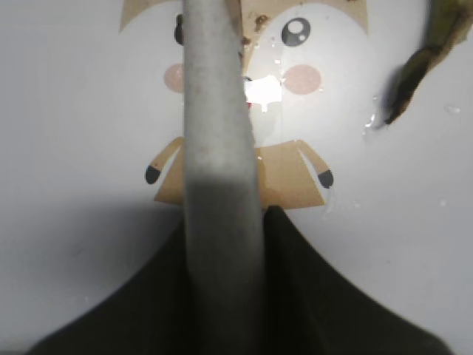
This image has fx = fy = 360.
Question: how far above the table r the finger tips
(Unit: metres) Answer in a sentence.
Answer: The tips are 0.015 meters up.

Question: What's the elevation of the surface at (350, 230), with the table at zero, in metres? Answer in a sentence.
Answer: It's 0.000 meters up.

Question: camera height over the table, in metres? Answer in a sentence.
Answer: It's 0.134 meters up.

